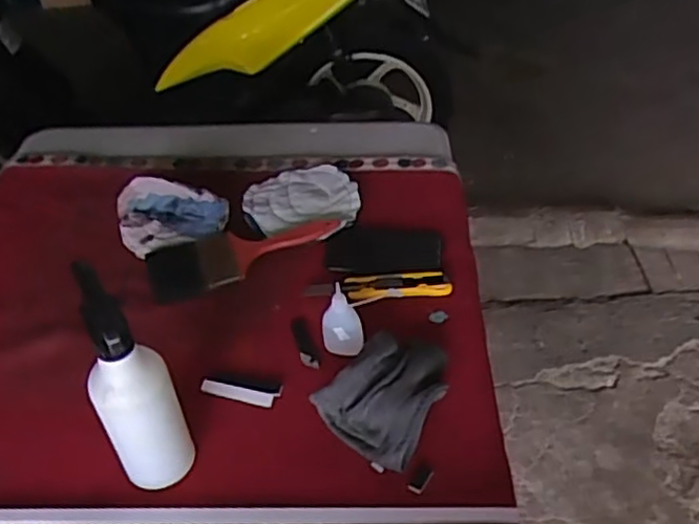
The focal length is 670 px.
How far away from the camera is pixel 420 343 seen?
2.486 feet

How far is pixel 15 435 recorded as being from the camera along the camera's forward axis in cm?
69.2

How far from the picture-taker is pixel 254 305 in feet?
2.760

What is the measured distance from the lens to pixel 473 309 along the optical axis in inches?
32.36

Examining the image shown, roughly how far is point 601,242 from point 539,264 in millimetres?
200

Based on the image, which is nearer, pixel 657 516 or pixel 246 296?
pixel 246 296

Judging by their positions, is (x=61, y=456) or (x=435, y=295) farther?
(x=435, y=295)

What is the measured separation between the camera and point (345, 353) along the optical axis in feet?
2.505

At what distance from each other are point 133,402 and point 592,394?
1278 mm

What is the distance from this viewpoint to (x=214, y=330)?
0.810m

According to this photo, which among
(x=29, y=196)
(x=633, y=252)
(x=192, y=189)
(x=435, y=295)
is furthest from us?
(x=633, y=252)

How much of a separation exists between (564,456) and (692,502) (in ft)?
0.849

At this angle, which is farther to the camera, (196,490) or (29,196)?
(29,196)

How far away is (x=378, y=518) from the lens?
24.76 inches

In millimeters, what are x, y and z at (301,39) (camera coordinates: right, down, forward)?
(-123, -575, 1734)

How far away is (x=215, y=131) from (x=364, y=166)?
0.257 meters

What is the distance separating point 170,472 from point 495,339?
120.0 centimetres

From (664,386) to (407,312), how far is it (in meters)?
1.072

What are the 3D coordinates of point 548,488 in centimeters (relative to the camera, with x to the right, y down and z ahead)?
(41.6, 47.5, 140.7)

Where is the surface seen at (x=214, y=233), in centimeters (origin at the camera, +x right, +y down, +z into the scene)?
(-18.4, -3.9, 91.9)

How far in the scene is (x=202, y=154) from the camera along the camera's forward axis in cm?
108.4

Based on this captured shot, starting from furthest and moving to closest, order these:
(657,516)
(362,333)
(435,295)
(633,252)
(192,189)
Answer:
(633,252), (657,516), (192,189), (435,295), (362,333)

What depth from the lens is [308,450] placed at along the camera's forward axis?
681 mm
